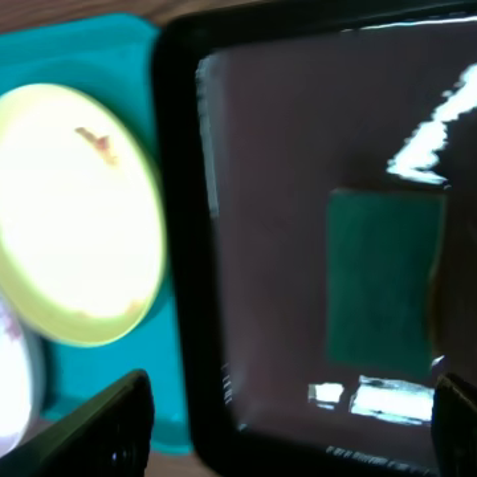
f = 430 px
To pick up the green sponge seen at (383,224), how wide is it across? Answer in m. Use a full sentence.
The width of the green sponge seen at (383,224) is 0.050 m.

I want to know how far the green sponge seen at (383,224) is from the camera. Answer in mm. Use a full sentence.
The camera sees the green sponge seen at (383,224) at a depth of 207 mm.

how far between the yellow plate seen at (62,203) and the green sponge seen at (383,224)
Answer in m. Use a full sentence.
The yellow plate seen at (62,203) and the green sponge seen at (383,224) are 0.243 m apart.

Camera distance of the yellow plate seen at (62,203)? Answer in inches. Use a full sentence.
The yellow plate seen at (62,203) has a depth from the camera of 12.6 in.

